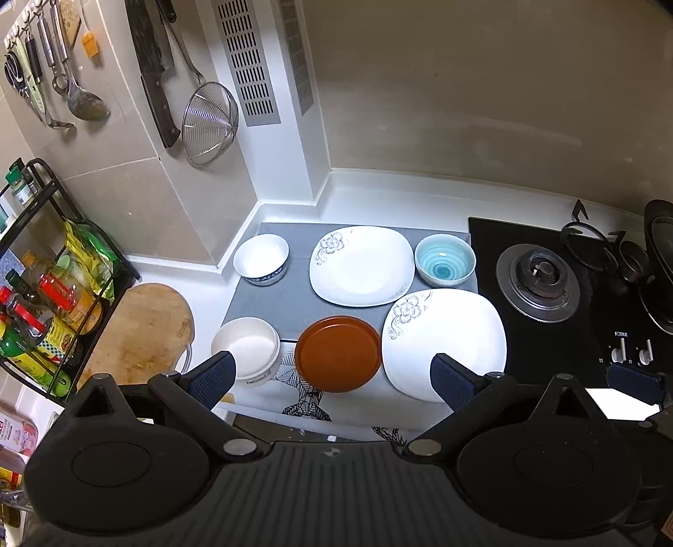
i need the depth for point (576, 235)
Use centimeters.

Approx. 63.0 cm

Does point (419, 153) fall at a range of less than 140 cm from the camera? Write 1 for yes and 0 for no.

1

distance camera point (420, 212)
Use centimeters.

Approx. 74.2 cm

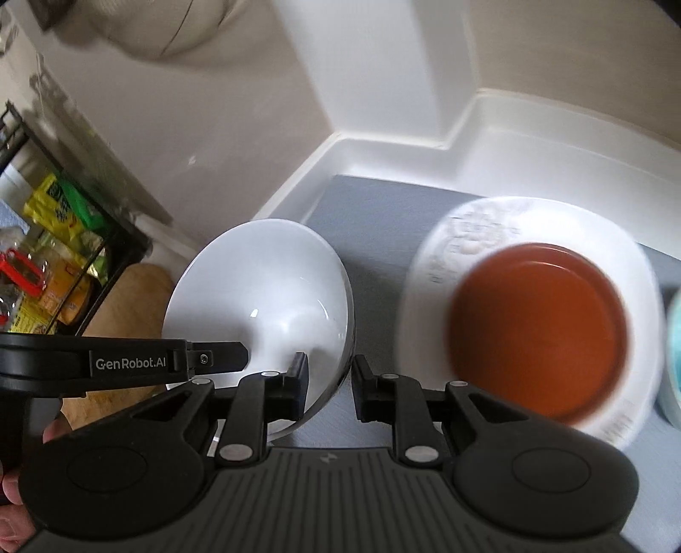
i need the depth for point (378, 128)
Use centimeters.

Approx. 33.7 cm

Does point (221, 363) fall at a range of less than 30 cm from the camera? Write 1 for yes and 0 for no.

1

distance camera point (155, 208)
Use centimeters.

Approx. 26.8 cm

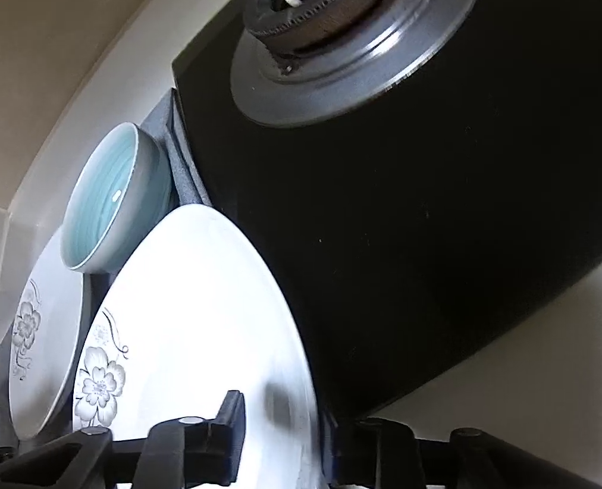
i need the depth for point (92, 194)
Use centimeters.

Approx. 35.8 cm

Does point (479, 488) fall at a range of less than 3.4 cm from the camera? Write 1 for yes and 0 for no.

0

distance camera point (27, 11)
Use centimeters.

Approx. 40.3 cm

